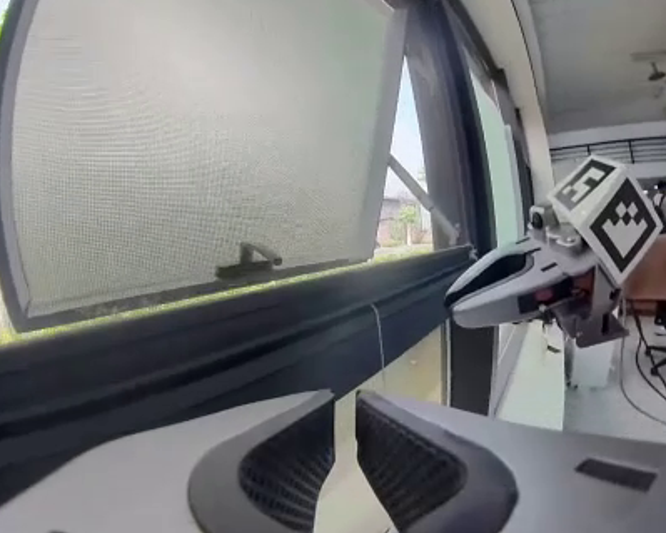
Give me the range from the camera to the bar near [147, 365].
About 12.1 cm from the camera.
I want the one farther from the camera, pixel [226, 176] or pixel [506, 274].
Pixel [226, 176].
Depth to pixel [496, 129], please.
It's about 139.4 cm away.
